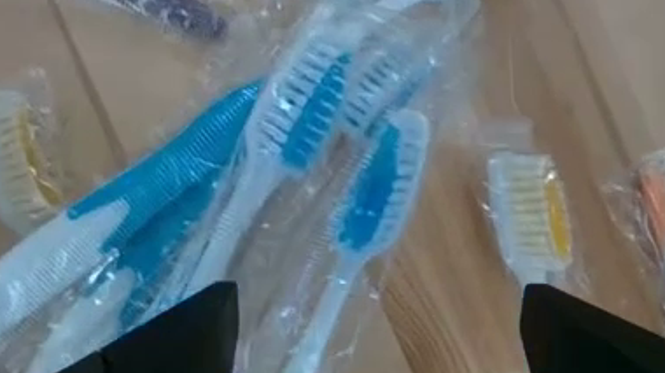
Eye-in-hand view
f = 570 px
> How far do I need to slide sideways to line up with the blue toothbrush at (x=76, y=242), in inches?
2.6in to the left, more or less.
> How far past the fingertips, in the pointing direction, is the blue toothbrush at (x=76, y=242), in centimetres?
It's 1.9cm.
